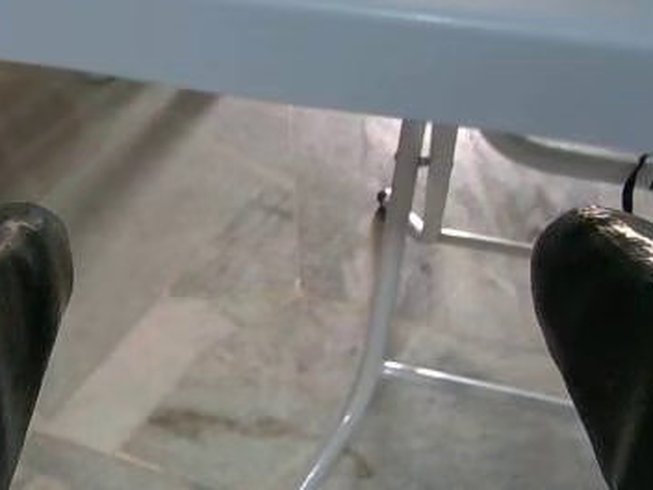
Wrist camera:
<question>Find the distance between the spot at pixel (73, 43) and the spot at pixel (481, 108). (in centimetres) Format: JSON</question>
<answer>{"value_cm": 15.6}</answer>
<question>what depth is the spot at pixel (197, 320) at
(in centimetres) Format: JSON</question>
<answer>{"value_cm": 104.9}</answer>
<question>How far do you reckon the spot at pixel (611, 95) is from the spot at pixel (423, 364)? (in centimetres) Format: JSON</question>
<answer>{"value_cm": 79.0}</answer>
<question>Taking 70 centimeters as the threshold, is the spot at pixel (73, 43) beyond it from the camera? Format: JSON</question>
<answer>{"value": false}</answer>
<question>Give me the range from the camera to the spot at pixel (423, 364). (in centimetres) Format: JSON</question>
<answer>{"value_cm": 100.4}</answer>
<question>the camera and the spot at pixel (525, 459) more than 200 centimeters apart? Format: JSON</question>
<answer>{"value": false}</answer>
